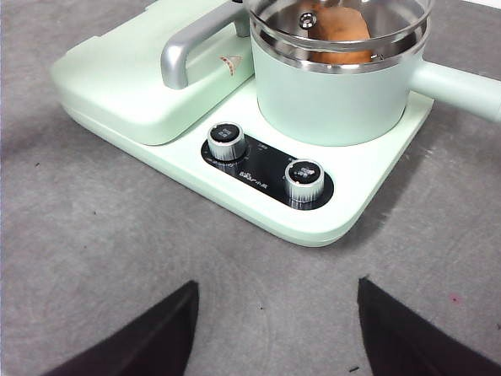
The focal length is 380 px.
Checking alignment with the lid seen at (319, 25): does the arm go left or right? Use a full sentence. The lid seen at (319, 25) is positioned to the gripper's right.
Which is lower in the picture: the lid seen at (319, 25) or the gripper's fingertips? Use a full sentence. In the picture, the gripper's fingertips appear lower than the lid seen at (319, 25).
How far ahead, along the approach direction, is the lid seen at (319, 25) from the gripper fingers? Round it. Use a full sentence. The along-axis distance from the fingertips to the lid seen at (319, 25) works out to 28 centimeters.
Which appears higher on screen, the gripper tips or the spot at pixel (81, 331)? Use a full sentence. In the picture, the gripper tips appear higher than the spot at pixel (81, 331).
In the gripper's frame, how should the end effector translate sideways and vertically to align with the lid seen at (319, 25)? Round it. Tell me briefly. You'd move 4 centimeters to the right and 10 centimeters up.
